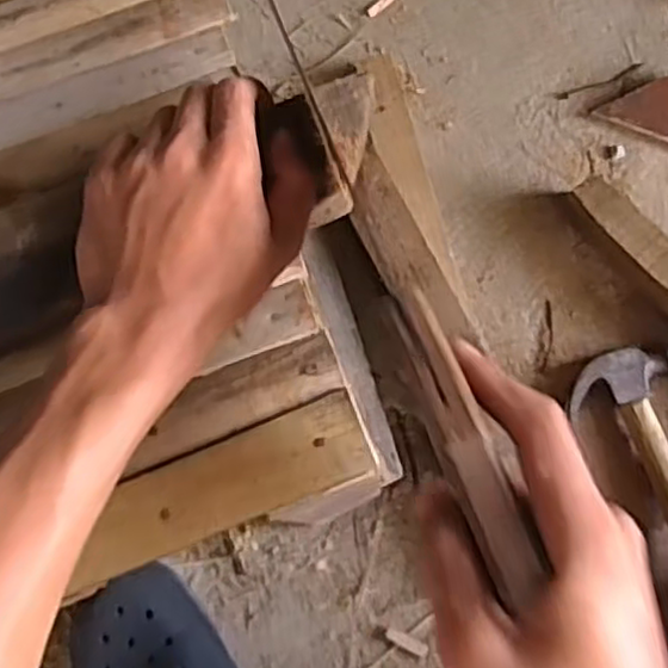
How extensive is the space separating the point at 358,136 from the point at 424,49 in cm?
53.9

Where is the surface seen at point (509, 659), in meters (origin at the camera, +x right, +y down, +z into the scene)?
(0.056, 0.098, 0.279)

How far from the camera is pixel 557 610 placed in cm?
27.9

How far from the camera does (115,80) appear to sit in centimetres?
45.5

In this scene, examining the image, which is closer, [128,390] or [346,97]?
[128,390]

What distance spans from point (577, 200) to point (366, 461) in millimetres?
464

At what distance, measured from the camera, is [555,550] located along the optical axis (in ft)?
0.933

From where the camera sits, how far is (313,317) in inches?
16.75

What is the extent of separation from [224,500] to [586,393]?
46.9 cm

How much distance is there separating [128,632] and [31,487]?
46.2 cm

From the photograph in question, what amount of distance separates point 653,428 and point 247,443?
485 mm

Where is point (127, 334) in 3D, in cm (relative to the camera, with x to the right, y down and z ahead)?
(-8.7, -0.2, 34.8)

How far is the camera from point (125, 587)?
2.404ft

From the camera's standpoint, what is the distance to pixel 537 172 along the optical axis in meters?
0.845

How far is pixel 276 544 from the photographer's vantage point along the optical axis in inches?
31.19

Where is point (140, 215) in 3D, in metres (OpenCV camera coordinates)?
(-0.085, -0.054, 0.355)

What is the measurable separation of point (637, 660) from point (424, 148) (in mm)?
646

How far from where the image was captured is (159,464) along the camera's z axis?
1.368 ft

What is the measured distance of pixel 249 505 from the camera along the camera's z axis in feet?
1.346
